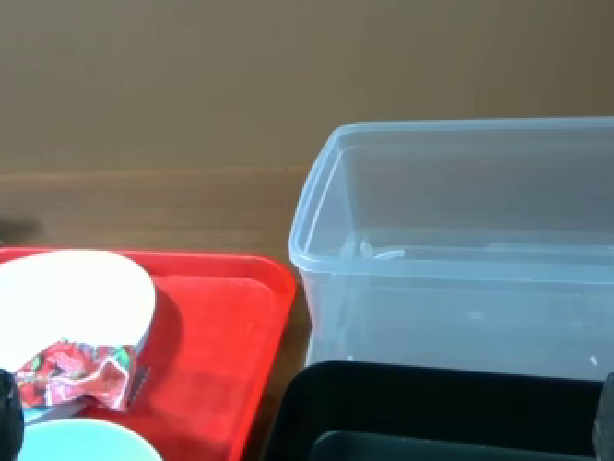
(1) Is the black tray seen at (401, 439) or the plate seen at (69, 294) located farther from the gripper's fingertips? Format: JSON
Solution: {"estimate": "plate"}
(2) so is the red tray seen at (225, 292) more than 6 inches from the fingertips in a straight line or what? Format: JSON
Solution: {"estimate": true}
